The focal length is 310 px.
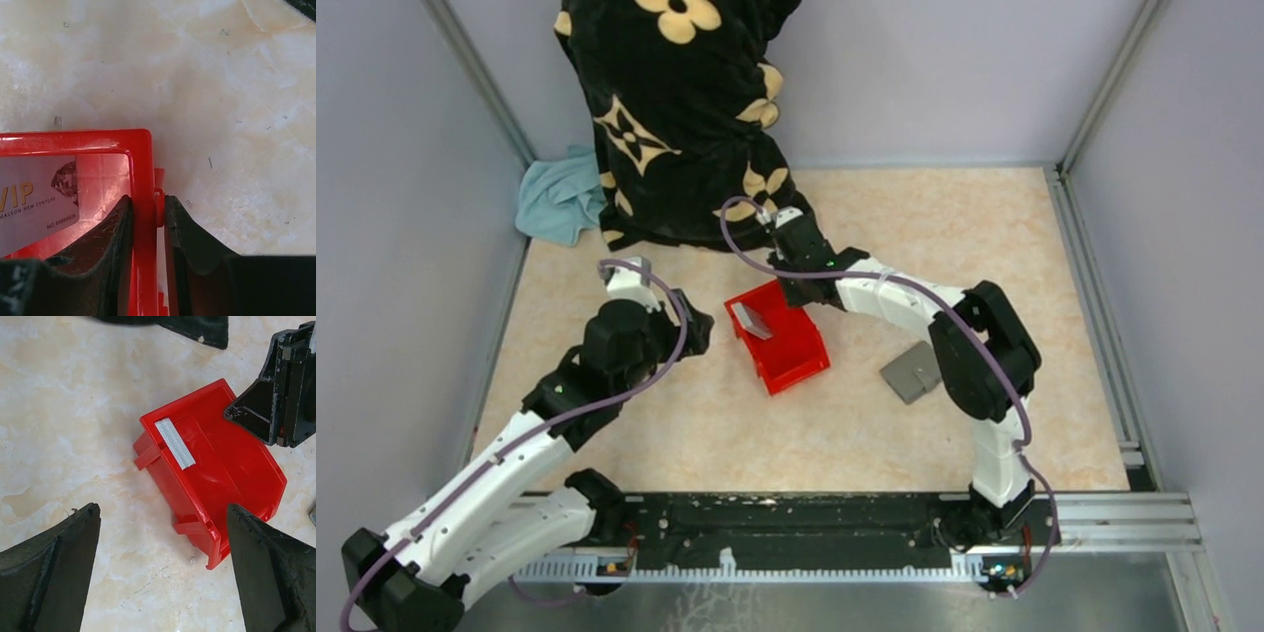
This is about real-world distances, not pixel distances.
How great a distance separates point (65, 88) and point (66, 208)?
0.079 m

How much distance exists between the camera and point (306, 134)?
0.198 m

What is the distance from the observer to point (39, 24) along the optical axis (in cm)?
19.6

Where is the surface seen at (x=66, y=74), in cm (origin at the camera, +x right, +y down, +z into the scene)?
(-5.9, -5.5, 20.0)

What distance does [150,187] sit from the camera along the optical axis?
12.9cm

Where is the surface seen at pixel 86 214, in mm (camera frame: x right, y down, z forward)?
(-49, 39, 212)

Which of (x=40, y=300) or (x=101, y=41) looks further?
(x=101, y=41)

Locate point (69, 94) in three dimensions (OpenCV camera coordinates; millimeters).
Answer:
(-58, -42, 202)

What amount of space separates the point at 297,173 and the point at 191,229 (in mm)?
133

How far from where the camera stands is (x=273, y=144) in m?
0.200

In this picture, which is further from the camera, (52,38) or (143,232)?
(52,38)

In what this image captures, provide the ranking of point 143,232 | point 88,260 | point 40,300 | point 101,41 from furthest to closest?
1. point 101,41
2. point 143,232
3. point 88,260
4. point 40,300

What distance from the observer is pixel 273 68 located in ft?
0.633

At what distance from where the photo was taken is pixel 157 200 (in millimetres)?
131

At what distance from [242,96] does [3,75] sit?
0.157m

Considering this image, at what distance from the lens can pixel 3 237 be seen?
160 millimetres

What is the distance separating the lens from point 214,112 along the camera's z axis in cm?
19.9

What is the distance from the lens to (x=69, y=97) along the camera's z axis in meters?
0.202

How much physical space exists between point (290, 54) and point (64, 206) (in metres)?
0.173

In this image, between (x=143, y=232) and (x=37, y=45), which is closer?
(x=143, y=232)

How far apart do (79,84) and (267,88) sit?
12.1 cm

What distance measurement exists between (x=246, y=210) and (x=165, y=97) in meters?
0.093

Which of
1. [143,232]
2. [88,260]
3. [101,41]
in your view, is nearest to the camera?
[88,260]
